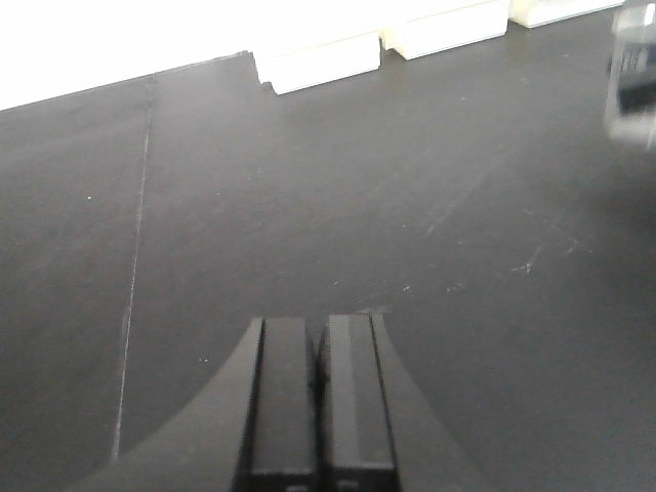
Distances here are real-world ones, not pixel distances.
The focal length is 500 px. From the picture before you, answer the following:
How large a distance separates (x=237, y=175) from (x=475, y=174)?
0.676 feet

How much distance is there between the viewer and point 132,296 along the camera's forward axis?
1.152 feet

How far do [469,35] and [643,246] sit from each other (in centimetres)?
38.7

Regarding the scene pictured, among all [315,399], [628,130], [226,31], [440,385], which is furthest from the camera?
[226,31]

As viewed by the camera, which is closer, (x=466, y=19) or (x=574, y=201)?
(x=574, y=201)

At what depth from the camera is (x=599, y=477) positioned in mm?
207

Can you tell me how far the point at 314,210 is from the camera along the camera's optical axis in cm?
39.3

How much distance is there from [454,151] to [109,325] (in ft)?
0.975

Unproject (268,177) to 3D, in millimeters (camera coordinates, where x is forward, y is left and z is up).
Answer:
(448, 43, 41)

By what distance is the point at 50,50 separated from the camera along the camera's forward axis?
0.705m

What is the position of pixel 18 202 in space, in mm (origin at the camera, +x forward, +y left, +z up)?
(493, 288, 20)

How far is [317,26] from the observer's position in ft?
1.763

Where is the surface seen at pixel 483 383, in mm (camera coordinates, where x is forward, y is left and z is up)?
(250, -82, -79)

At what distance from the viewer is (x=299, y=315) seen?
0.308m

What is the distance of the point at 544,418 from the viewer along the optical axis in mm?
231

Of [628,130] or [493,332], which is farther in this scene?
[628,130]

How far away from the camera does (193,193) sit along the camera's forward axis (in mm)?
450

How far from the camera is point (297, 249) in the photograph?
35.9cm

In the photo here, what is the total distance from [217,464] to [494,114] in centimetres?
45.3

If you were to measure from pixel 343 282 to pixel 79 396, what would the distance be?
167mm

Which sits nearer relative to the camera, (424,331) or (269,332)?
(269,332)

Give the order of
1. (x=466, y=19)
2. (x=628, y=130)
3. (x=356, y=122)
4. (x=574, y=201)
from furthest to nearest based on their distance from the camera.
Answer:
(x=466, y=19) > (x=356, y=122) > (x=574, y=201) > (x=628, y=130)

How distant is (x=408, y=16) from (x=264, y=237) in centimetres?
33.2
